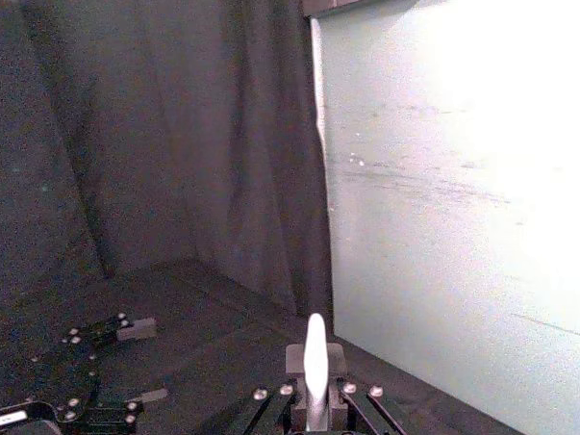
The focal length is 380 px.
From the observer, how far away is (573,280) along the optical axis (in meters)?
0.561

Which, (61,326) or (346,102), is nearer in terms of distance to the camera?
(61,326)

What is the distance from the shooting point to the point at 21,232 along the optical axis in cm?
64.7

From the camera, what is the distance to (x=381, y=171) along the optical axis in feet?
2.494

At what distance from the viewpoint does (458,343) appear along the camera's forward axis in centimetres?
73.1

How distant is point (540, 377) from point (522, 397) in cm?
5.9

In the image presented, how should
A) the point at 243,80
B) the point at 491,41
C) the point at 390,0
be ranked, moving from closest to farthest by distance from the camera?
the point at 491,41
the point at 390,0
the point at 243,80

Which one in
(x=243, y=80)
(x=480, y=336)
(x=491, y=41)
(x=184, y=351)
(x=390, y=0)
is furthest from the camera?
(x=243, y=80)

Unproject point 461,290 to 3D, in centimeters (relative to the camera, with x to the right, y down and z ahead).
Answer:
(31.5, 13.4, 69.7)

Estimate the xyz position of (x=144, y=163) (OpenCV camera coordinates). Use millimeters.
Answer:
(-286, -107, 742)

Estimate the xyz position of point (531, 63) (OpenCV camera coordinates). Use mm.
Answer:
(340, -218, 529)

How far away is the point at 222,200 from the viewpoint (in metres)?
0.827

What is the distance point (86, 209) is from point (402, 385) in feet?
2.021

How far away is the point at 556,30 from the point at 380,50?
0.275 meters

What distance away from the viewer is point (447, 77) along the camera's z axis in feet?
2.023

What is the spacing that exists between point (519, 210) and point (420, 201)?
16.8 centimetres

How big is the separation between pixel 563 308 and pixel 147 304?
66.9cm

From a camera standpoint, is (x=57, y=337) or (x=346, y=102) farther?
(x=346, y=102)

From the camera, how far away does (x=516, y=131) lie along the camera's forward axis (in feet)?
1.854

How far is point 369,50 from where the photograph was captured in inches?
27.88

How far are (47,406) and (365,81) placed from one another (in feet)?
2.261

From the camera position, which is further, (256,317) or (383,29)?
(383,29)

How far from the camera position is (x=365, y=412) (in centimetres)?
12.1
